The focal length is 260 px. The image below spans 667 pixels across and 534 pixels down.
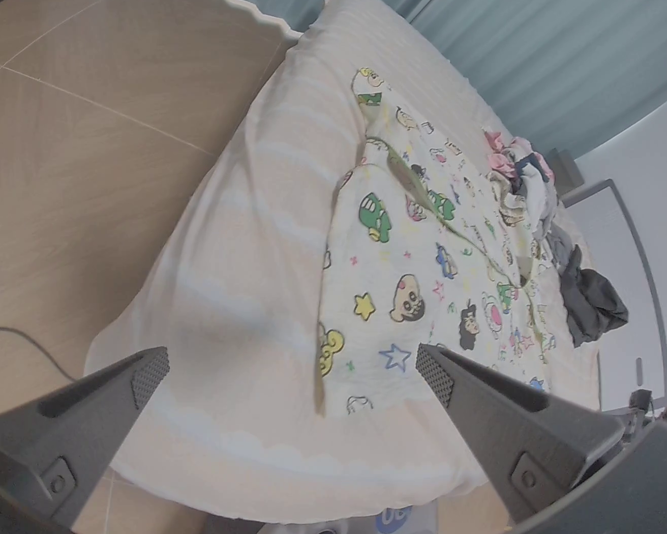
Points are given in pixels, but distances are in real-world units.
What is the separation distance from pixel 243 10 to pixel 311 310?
5.058 feet

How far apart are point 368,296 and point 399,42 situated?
0.798 metres

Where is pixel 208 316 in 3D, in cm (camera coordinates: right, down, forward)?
(-8.0, 3.4, 16.0)

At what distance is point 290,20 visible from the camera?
0.994 meters

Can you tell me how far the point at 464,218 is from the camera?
401 millimetres

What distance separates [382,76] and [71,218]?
715mm

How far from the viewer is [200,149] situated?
0.609 m

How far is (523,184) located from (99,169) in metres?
1.075

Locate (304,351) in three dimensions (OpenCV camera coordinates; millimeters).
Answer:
(-19, 59, 182)

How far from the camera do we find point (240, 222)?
193mm

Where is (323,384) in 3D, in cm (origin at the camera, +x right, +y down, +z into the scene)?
(-0.6, 8.2, 18.0)

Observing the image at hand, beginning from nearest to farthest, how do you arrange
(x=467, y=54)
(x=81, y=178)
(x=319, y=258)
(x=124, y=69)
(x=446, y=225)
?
(x=319, y=258)
(x=446, y=225)
(x=81, y=178)
(x=124, y=69)
(x=467, y=54)

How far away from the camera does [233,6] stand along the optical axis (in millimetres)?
863

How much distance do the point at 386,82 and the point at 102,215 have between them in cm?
65.8

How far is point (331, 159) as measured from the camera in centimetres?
26.0

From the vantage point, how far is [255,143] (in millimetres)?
238

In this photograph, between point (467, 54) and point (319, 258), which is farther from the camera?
point (467, 54)

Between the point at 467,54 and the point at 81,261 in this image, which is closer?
the point at 81,261

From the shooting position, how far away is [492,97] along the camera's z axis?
1.294m

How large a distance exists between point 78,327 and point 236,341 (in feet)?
1.570

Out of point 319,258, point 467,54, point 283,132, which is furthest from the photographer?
point 467,54

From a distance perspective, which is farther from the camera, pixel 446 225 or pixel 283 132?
pixel 446 225

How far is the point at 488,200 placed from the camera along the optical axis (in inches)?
20.14
